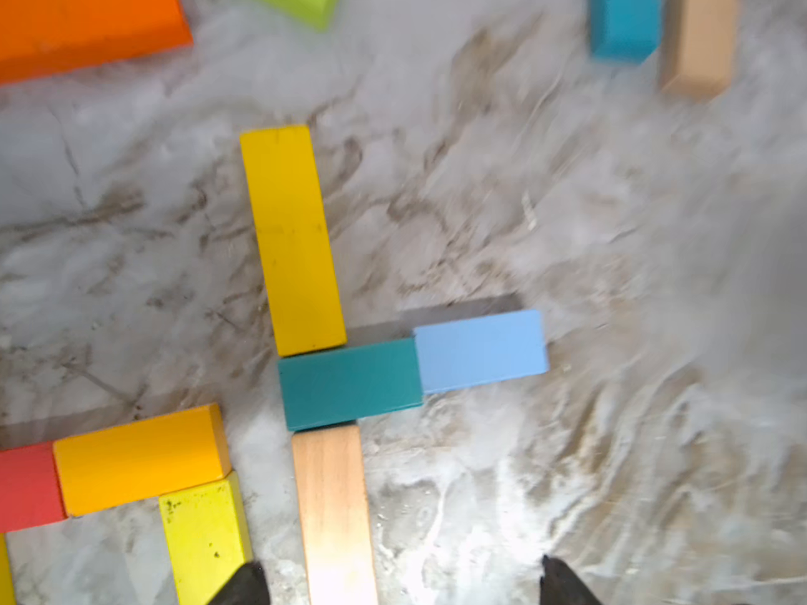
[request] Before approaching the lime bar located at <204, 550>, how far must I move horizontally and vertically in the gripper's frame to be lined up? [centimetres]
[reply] The alignment correction needed for the lime bar located at <204, 550> in the tool frame is 8.2 cm left and 6.0 cm down.
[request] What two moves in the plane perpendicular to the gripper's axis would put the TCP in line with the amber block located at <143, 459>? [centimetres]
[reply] The gripper should go 10.5 cm left and 2.7 cm down.
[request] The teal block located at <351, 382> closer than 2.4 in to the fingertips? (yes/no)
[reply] No.
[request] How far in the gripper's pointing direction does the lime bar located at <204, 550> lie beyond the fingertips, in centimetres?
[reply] 5.6 cm from the fingertips.
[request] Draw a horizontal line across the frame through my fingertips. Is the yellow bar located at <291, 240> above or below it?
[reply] The yellow bar located at <291, 240> appears above the fingertips in the frame.
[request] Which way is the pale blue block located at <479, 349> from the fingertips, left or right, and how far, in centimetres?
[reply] Just about 3.4 cm right.
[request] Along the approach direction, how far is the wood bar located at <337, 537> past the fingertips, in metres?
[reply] I'd say 0.064 m.
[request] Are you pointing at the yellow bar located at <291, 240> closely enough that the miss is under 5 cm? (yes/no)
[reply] No.
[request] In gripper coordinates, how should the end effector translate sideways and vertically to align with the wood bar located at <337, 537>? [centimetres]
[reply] To center the wood bar located at <337, 537> on the tool axis, the gripper moves 2.8 cm left and 6.2 cm down.
